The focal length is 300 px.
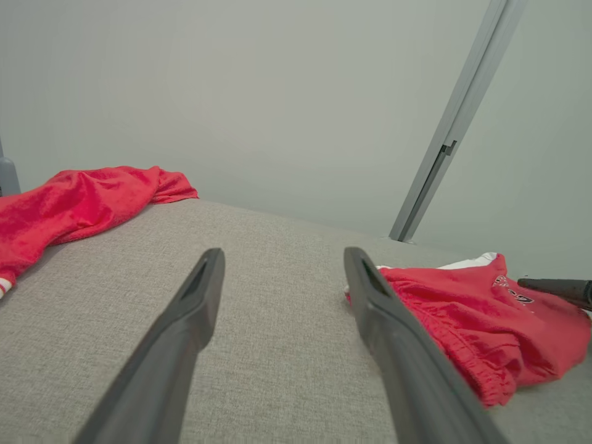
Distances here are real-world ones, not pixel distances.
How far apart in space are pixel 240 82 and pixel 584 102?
723 mm

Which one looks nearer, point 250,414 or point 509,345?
point 250,414

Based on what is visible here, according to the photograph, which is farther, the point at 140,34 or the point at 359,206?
the point at 359,206

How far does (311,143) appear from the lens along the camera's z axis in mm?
655

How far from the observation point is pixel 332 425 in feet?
0.631

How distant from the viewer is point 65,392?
17.3 centimetres

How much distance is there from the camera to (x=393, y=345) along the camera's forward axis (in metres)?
0.071

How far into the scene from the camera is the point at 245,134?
0.644m

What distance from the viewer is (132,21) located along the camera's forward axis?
0.535 meters

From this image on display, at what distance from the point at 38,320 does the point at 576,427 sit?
0.411 m

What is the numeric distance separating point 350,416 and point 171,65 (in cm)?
63.4

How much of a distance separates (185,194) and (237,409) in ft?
1.198

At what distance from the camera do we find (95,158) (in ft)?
2.158

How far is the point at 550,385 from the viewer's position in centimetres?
25.9

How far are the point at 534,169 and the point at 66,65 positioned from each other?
1022 millimetres

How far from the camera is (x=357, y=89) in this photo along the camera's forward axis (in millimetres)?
607

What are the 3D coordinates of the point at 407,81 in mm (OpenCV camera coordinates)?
(224, -281, 602)

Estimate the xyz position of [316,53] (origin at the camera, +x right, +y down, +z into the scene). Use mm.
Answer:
(39, -321, 574)

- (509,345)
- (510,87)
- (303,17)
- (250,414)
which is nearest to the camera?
(250,414)

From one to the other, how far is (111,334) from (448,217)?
0.746 meters

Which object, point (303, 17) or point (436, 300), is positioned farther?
point (303, 17)

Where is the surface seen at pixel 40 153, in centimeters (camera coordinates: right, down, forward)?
(-57.0, -15.2, 65.0)

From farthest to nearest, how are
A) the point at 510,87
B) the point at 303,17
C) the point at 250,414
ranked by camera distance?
the point at 510,87 → the point at 303,17 → the point at 250,414
